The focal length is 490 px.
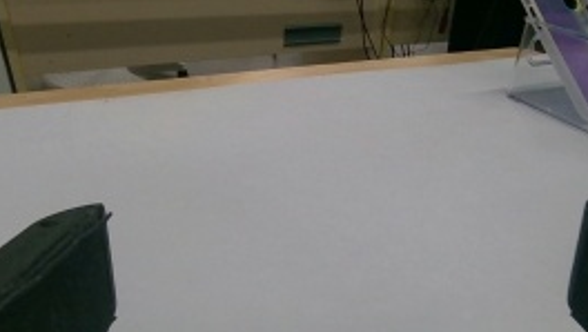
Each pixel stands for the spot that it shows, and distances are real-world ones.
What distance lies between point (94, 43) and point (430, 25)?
1164mm

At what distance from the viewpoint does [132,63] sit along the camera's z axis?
1450 millimetres

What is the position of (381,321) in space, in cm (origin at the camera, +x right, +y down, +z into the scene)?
(3.8, 6.7, 20.5)

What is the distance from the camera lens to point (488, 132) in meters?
0.394

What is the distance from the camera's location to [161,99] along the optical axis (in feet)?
1.384

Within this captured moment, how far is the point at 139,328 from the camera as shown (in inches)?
7.68

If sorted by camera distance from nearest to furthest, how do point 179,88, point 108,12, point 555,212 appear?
1. point 555,212
2. point 179,88
3. point 108,12

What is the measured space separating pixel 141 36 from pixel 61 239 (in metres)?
1.459

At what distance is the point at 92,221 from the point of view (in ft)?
0.274

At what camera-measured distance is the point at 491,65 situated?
0.560 meters

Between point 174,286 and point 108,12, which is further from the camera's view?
point 108,12

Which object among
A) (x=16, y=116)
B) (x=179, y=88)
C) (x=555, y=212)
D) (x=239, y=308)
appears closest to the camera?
(x=239, y=308)

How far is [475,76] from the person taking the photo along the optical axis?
20.62 inches

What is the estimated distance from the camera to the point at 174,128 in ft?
1.217

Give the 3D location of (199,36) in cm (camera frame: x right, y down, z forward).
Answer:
(-28.9, -39.2, 149.1)

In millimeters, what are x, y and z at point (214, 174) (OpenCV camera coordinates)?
(-51, 6, 310)

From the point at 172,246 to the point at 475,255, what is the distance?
0.511 ft

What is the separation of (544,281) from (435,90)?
280 millimetres

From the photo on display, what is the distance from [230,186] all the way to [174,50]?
1.278 metres

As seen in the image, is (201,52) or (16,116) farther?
(201,52)

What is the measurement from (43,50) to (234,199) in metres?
1.277

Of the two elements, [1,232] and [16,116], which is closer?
[1,232]

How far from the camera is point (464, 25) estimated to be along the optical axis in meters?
1.542
